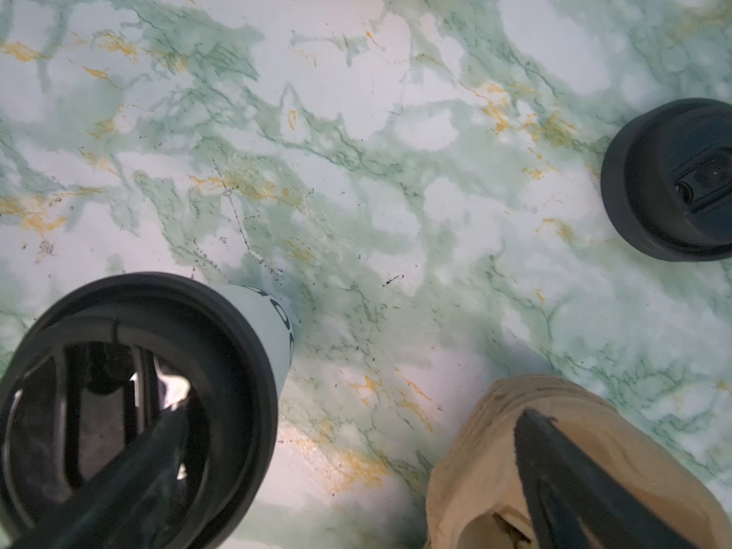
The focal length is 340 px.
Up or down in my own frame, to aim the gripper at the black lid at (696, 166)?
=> In the end effector's frame, pointing straight at the black lid at (696, 166) requires the gripper to move up.
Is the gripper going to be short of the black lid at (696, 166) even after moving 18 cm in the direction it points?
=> no
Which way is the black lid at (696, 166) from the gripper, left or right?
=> Relative to the end effector, the black lid at (696, 166) falls on the right.
